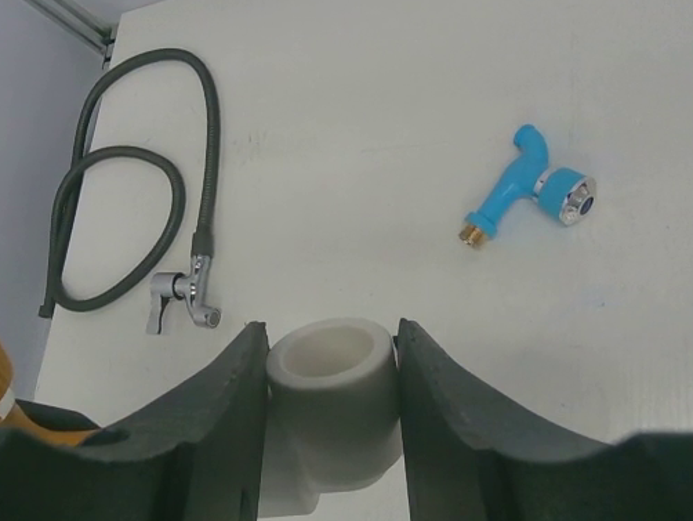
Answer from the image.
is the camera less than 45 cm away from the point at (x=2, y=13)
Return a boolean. False
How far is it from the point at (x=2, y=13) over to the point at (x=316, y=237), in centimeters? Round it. 52 cm
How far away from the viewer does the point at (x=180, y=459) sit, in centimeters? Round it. 6 cm
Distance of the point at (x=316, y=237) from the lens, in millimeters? 515 mm
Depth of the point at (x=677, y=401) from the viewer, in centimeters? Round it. 36 cm
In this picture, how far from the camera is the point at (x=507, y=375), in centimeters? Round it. 41 cm
